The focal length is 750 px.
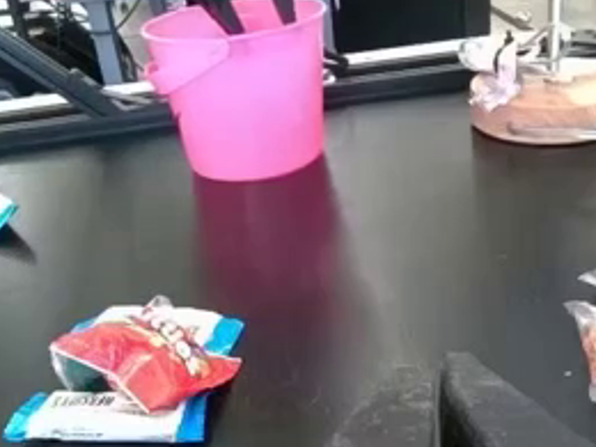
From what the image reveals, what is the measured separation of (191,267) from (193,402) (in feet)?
0.47

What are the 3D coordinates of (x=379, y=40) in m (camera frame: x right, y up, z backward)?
(0.279, 0.613, -2.535)

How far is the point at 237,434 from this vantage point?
0.33 m

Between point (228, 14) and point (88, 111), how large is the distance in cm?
26.8

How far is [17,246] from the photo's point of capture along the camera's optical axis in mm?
546

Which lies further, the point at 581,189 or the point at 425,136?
the point at 425,136

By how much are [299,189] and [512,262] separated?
191 mm

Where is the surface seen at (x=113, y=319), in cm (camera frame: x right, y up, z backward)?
(-10.0, -5.3, -41.3)

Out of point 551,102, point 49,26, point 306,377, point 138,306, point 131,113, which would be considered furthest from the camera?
point 49,26

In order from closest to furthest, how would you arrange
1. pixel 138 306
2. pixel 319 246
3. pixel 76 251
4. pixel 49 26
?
pixel 138 306, pixel 319 246, pixel 76 251, pixel 49 26

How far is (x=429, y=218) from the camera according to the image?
49.7 centimetres

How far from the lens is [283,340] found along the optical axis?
39.4cm

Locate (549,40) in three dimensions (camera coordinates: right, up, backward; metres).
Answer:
(0.207, 0.150, -0.608)

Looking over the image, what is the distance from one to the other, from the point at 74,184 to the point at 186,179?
0.324 ft

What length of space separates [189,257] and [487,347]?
21.2 centimetres

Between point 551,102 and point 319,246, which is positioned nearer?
point 319,246

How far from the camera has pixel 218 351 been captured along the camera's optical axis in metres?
0.38

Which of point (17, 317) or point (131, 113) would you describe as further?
point (131, 113)

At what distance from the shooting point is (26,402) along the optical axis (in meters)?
0.38

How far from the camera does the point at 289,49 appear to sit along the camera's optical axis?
0.55 metres

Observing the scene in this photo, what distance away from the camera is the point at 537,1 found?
402.8 cm

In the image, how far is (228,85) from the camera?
55.0cm

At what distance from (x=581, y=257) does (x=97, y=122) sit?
0.50m
